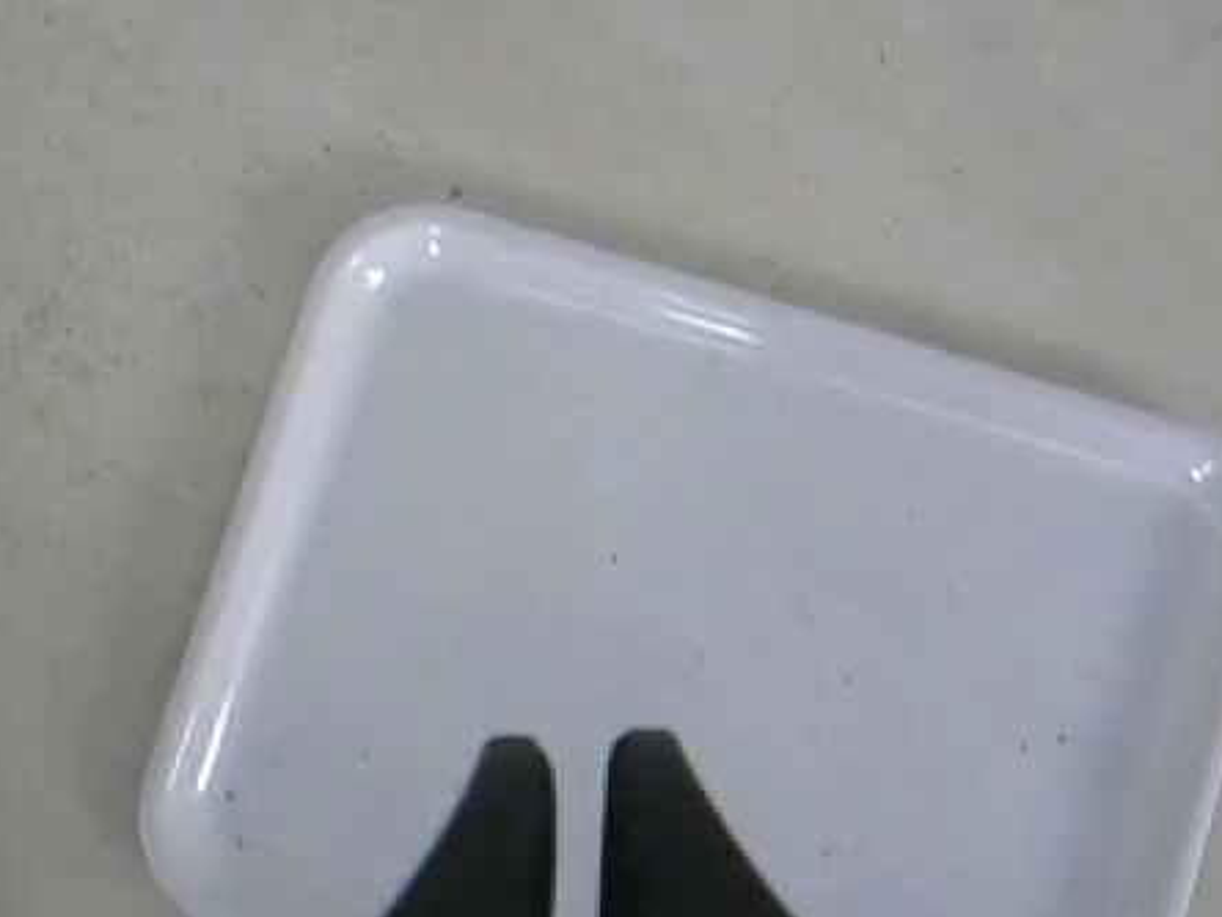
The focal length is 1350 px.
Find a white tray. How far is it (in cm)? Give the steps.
Location: (939, 601)
Endpoints: (229, 538), (1206, 824)
Size in the image = sqrt((1206 - 229)**2 + (824 - 538)**2) = 1018 px
Physical size ~ 26.4 cm
Distance from the camera = focal length * physical size / size in the image = 1350 * 26.4 / 1018 = 35.0 cm
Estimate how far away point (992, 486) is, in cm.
36.2
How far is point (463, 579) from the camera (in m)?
0.358
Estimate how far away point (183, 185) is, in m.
0.365
